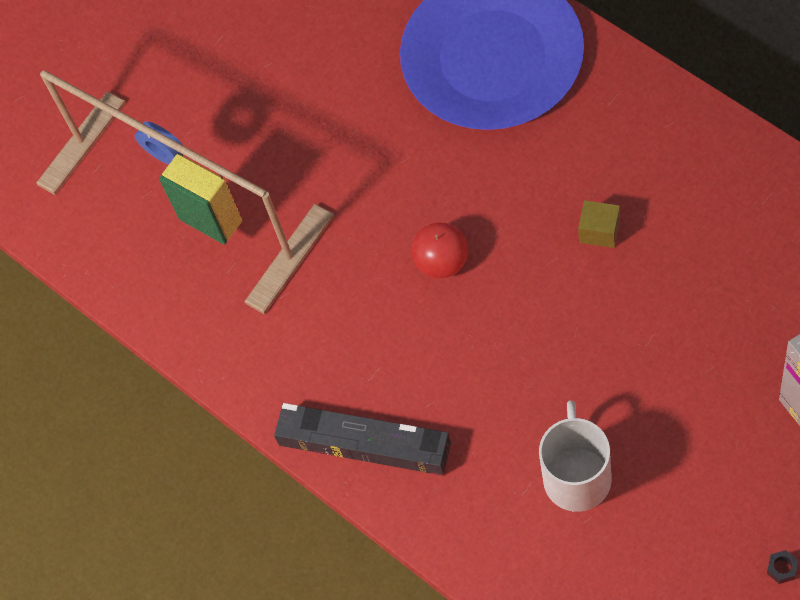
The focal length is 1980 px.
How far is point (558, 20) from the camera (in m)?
2.62
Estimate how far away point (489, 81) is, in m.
2.60
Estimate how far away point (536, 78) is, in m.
2.59
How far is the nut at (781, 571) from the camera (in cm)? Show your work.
Actual span: about 4.0 cm
Endpoints: (779, 583), (785, 550)
Span in the image = sqrt((785 - 779)^2 + (583 - 550)^2) = 34 px
Depth = focal length * actual span / span in the image = 1980 * 4.0 / 34 = 232.9 cm
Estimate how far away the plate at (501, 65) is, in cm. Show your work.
Actual span: about 23.5 cm
Endpoints: (401, 65), (580, 65)
Span in the image = 580 - 401 = 179 px
Depth = focal length * actual span / span in the image = 1980 * 23.5 / 179 = 259.9 cm
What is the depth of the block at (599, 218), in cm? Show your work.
Actual span: about 5.2 cm
Endpoints: (596, 244), (602, 203)
Span in the image = sqrt((602 - 596)^2 + (244 - 203)^2) = 41 px
Depth = focal length * actual span / span in the image = 1980 * 5.2 / 41 = 251.1 cm
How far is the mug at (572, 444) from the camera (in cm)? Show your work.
Actual span: about 13.0 cm
Endpoints: (567, 402), (582, 510)
Span in the image = sqrt((582 - 567)^2 + (510 - 402)^2) = 109 px
Depth = focal length * actual span / span in the image = 1980 * 13.0 / 109 = 236.1 cm
